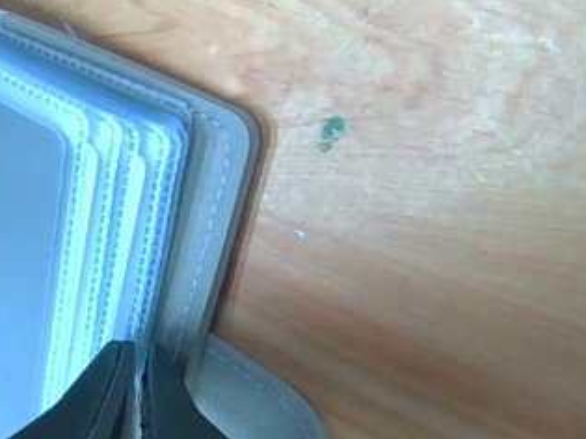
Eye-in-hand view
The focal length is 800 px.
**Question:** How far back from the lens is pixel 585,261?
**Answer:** 10.6 centimeters

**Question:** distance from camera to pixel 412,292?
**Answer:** 12.1 centimeters

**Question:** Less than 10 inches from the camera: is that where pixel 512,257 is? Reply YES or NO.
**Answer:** YES

